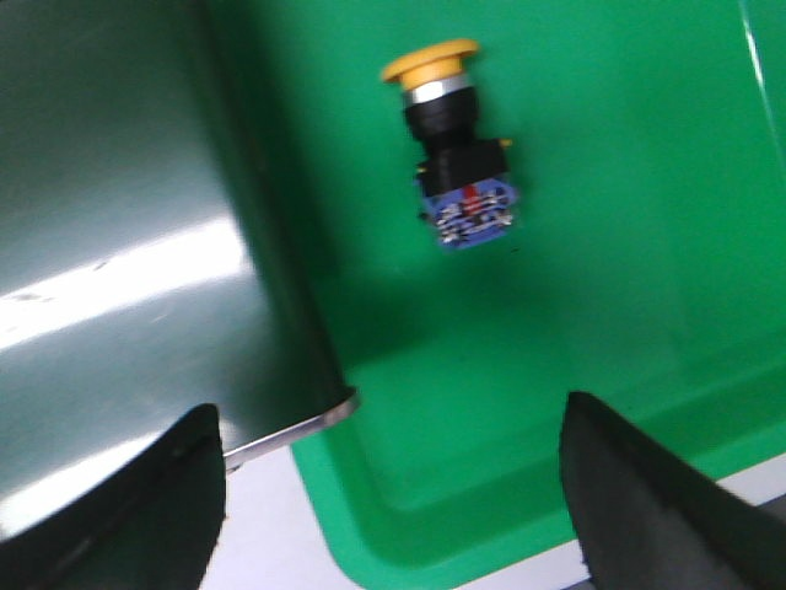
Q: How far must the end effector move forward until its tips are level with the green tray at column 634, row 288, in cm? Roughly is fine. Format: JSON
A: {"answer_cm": 16}
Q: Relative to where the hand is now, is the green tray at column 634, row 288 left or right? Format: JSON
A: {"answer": "right"}
